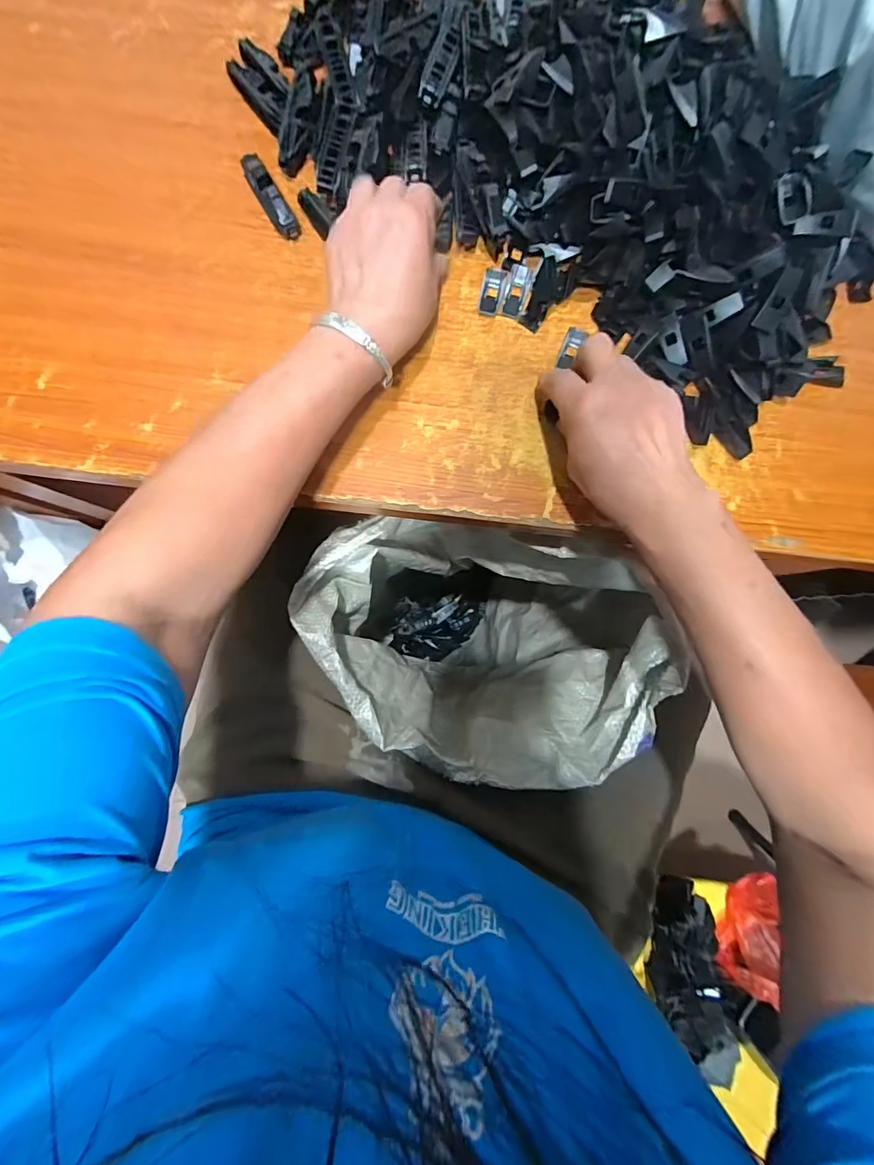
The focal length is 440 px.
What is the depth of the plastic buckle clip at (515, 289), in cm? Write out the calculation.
Edges: (524, 265), (511, 319)
True span ≈ 4.6 cm
Span in the image = √((524 - 511)² + (319 - 265)²) = 56 px
Depth = focal length × true span / span in the image = 440 × 4.6 / 56 = 36.1 cm
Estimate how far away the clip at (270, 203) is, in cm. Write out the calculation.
Edges: (244, 155), (296, 241)
True span ≈ 8.2 cm
Span in the image = √((296 - 244)² + (241 - 155)²) = 100 px
Depth = focal length × true span / span in the image = 440 × 8.2 / 100 = 36.1 cm
